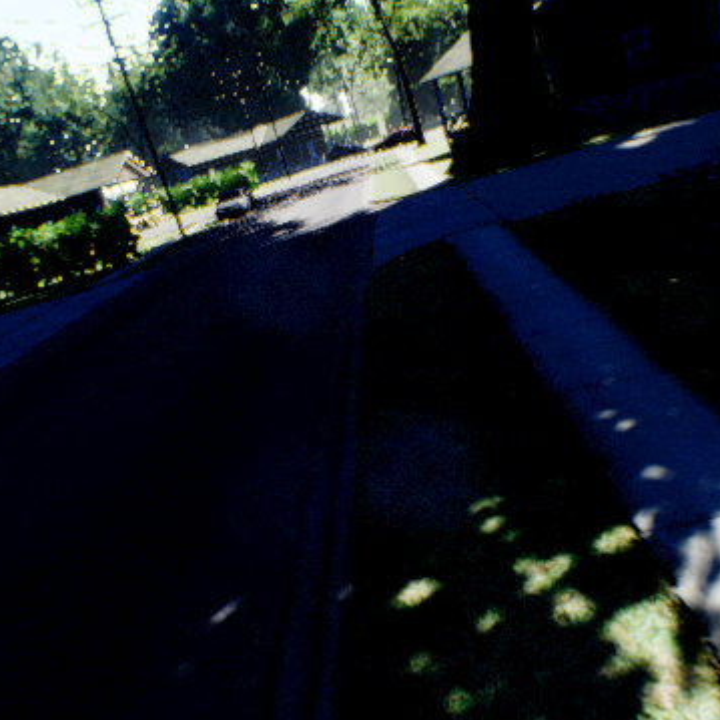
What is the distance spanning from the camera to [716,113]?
23.0 m

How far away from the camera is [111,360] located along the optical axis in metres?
13.3

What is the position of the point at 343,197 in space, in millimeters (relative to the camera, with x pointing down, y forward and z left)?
(-8306, 32828, 880)

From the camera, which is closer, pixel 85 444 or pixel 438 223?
pixel 85 444

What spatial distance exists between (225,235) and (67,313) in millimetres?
11995

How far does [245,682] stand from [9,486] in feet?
18.7

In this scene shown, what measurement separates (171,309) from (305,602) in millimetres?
13294

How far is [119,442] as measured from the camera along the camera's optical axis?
8.63 m

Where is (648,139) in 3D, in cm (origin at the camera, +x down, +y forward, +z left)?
(-731, 2165, -951)

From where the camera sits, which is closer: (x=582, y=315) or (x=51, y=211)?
(x=582, y=315)

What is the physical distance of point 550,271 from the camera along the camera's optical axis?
403 inches

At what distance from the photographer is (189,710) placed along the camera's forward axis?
3.93 meters

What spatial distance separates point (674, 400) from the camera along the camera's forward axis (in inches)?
222

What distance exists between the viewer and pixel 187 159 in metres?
77.2

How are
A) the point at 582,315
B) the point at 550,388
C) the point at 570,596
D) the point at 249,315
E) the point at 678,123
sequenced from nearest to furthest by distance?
1. the point at 570,596
2. the point at 550,388
3. the point at 582,315
4. the point at 249,315
5. the point at 678,123

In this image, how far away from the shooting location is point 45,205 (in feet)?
169

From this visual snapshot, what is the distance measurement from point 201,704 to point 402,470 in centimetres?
253

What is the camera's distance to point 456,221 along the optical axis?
55.9 feet

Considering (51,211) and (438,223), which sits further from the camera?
(51,211)

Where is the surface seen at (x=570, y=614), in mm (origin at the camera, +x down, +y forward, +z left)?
(1466, 3726, -1206)

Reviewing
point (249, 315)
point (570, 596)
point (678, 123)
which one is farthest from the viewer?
point (678, 123)

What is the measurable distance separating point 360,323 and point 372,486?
5082mm

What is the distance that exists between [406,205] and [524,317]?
14894mm
